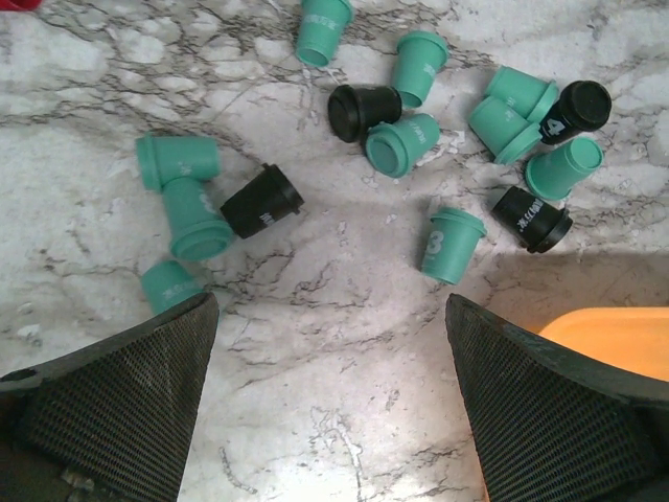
Estimate how far from the lens the point at 123,100 is. (Unit: mm)
260 mm
Any idea how far the point at 315,252 is from the point at 249,266? (Unit: mm)
42 mm
Tell me how far into the scene the point at 344,265 sits, measured from the camera. (Unit: mm)
263 mm
Give me the range from the camera to the point at 598,91. (Unit: mm)
271 mm
Determine whether the point at 249,266 is located at a distance greater than 100 mm from the camera. (yes/no)
yes
does the camera sit more than 700 mm from the point at 460,132
(yes/no)
no
Is the point at 315,252 in front of the point at 599,214, as seen from the camera? (yes/no)
yes
